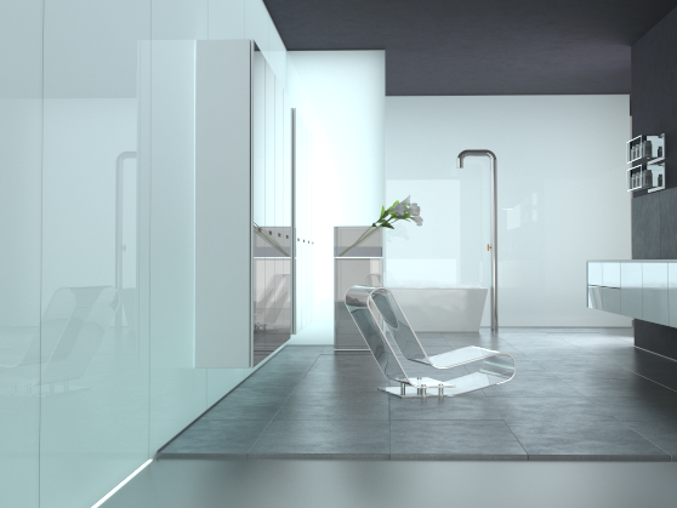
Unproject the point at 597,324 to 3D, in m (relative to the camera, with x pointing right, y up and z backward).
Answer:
(4.17, -1.13, -17.31)

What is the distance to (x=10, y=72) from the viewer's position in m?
3.71

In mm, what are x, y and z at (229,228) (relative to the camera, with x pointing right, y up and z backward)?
(-729, 172, -7231)

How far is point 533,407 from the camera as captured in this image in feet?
25.8

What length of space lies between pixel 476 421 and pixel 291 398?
178 centimetres

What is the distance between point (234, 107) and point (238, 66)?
281 millimetres

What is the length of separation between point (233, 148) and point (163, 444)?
81.9 inches

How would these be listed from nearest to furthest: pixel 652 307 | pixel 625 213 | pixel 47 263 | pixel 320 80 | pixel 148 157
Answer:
pixel 47 263
pixel 148 157
pixel 652 307
pixel 320 80
pixel 625 213

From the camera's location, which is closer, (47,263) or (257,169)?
(47,263)

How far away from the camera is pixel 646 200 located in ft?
41.8

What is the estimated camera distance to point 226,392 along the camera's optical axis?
28.5 ft

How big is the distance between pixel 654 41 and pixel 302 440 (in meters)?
7.88

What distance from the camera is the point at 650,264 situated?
9548mm

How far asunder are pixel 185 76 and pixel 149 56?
3.34 ft

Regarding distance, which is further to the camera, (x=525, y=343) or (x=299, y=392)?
(x=525, y=343)

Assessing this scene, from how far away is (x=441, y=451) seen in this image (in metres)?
6.08

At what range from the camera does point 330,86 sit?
13.7 metres

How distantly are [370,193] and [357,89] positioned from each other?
53.0 inches

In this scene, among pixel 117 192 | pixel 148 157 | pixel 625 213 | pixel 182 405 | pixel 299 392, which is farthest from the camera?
pixel 625 213

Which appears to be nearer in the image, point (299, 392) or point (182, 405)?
point (182, 405)

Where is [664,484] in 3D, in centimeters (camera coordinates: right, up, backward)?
(159, -112, -527)

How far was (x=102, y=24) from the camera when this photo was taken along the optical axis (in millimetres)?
4899

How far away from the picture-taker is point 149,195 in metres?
5.89
